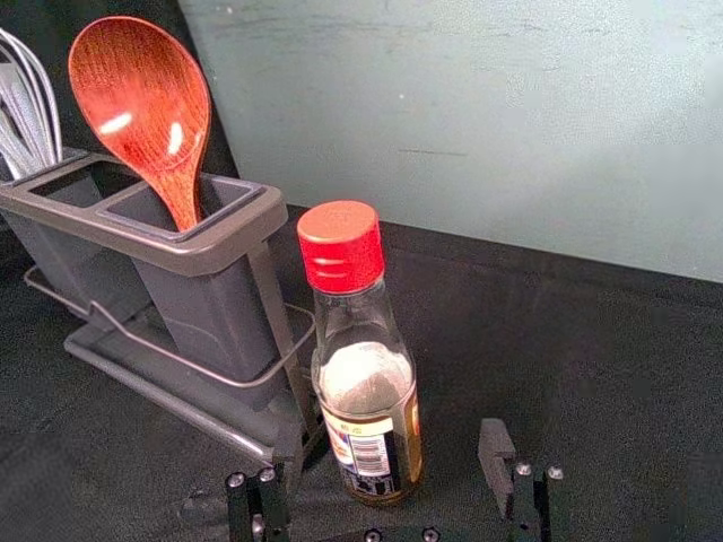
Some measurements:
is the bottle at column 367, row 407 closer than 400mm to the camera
yes

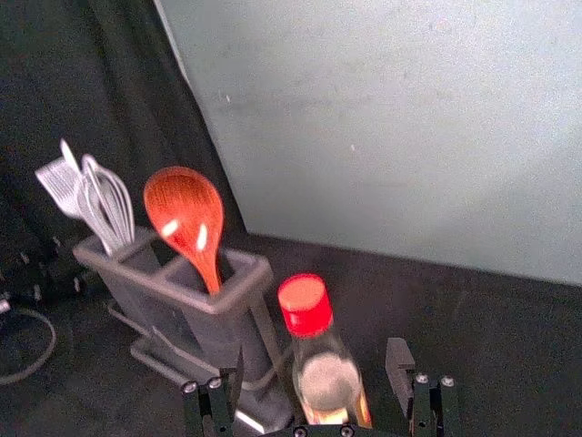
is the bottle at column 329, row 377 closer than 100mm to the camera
no

